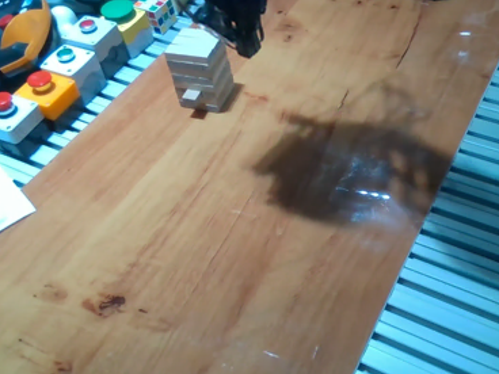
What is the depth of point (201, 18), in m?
0.763
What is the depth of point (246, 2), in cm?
80.0
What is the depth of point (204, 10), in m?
0.764
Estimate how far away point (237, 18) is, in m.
0.792
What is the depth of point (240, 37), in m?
0.824
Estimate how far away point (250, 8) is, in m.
0.805
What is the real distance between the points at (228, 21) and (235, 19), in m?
0.015
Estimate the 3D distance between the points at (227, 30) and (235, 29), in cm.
2.4
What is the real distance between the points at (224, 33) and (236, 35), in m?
0.031
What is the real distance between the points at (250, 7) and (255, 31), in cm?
4.2
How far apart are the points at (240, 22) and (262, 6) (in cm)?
4.4
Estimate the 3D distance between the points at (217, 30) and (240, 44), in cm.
5.7
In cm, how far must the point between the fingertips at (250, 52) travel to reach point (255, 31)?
3.3
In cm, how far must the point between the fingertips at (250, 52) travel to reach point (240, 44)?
3.3
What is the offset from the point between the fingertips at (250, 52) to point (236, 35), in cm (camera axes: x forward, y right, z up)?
-4.4, -1.2, 1.3
